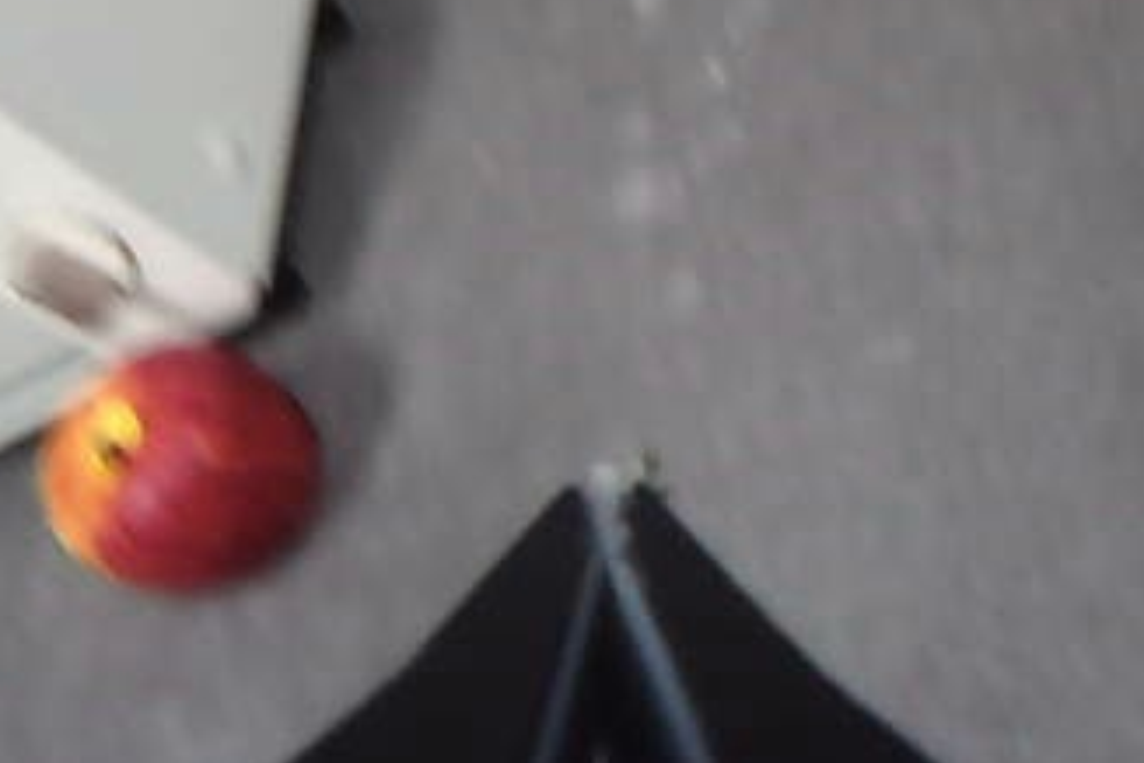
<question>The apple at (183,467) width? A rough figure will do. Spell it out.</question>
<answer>Seven centimetres.</answer>
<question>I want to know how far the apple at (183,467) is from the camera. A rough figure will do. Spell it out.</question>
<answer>Forty-four centimetres.</answer>
